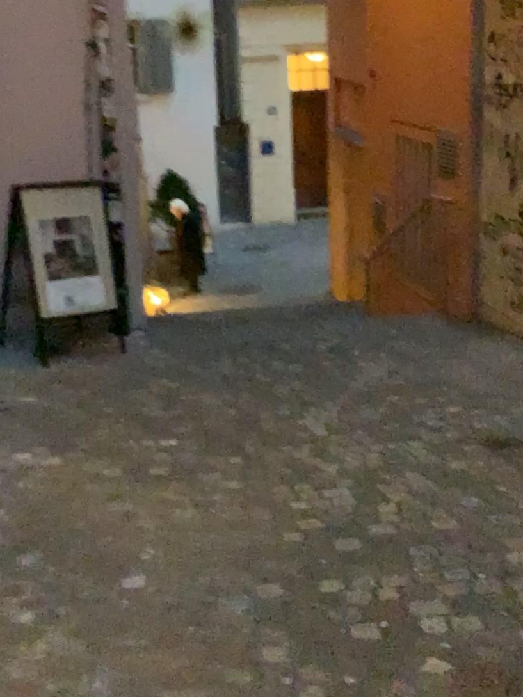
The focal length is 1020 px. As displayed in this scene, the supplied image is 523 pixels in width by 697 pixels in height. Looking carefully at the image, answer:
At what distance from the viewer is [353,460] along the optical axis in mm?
4485

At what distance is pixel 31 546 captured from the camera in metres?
3.68

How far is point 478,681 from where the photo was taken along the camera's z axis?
8.80ft

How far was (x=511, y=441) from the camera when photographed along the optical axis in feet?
15.0

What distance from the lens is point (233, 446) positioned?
4.75 m

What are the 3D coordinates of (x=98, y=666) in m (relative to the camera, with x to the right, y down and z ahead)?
(-0.44, 0.85, 2.84)

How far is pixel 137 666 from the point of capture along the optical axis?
9.30 ft

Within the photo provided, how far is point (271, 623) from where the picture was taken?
3062 millimetres

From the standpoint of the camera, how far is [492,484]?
13.4 feet

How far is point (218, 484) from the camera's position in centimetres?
429
